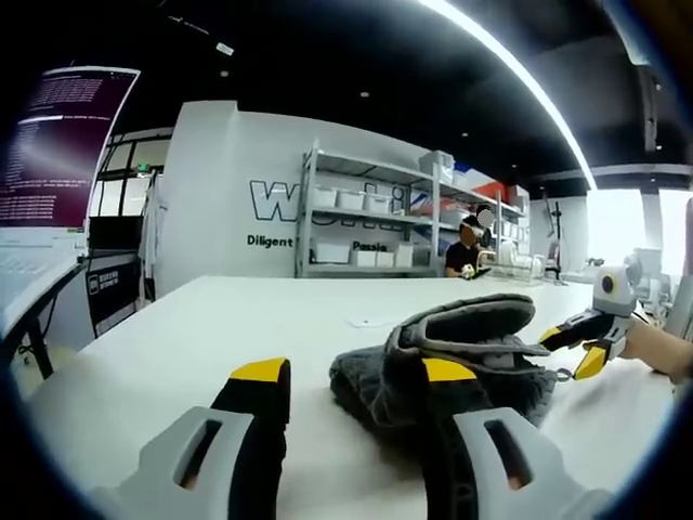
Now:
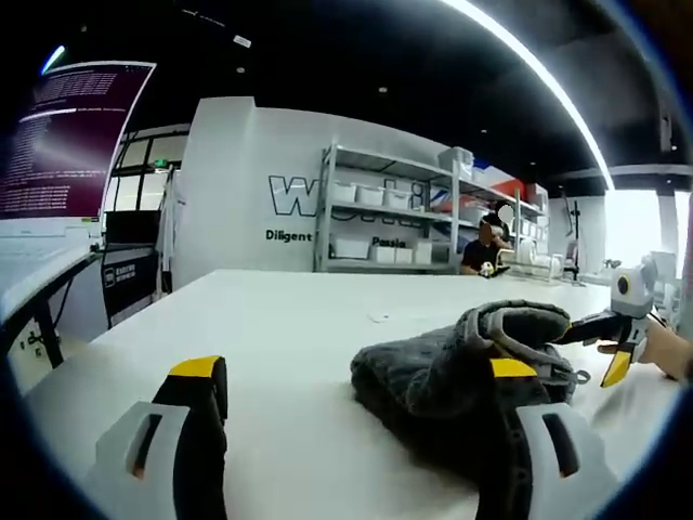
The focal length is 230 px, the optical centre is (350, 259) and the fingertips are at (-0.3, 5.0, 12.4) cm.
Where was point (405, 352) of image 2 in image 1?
[376, 359]
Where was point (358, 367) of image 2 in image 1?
[336, 374]
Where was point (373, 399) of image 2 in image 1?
[352, 403]
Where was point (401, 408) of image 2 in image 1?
[371, 416]
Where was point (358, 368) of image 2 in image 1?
[336, 375]
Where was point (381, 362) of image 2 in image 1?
[354, 370]
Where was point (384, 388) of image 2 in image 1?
[357, 396]
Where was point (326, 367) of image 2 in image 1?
[309, 373]
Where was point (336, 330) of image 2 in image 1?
[316, 337]
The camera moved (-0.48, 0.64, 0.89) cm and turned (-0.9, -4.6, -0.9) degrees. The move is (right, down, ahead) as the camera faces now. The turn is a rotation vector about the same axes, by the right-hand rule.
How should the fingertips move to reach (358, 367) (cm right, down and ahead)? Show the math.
Same point in image 1: (336, 374)
Lens distortion: small
With the camera's turn undone = (336, 374) rotated by (0.9, 4.6, 0.9) degrees = (353, 369)
Disparity in x = 353 − 358 = -5 px, too small to triangulate
Estimated depth ≈ 19.5 cm
Right of the camera ≈ 0.8 cm
Down from the camera ≈ 10.0 cm
Offset = (right, down, depth) − fingertips = (0.8, 10.0, 19.5) − (-0.3, 5.0, 12.4) = (1.1, 5.0, 7.1) cm
Between the fingers? no
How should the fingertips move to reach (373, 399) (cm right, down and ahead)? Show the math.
Same point in image 1: (352, 403)
Lens distortion: too large to triangulate
Estimated depth ≈ 17.8 cm
Right of the camera ≈ 2.1 cm
Down from the camera ≈ 12.6 cm
Offset = (right, down, depth) − fingertips = (2.1, 12.6, 17.8) − (-0.3, 5.0, 12.4) = (2.4, 7.6, 5.4) cm
Between the fingers? no
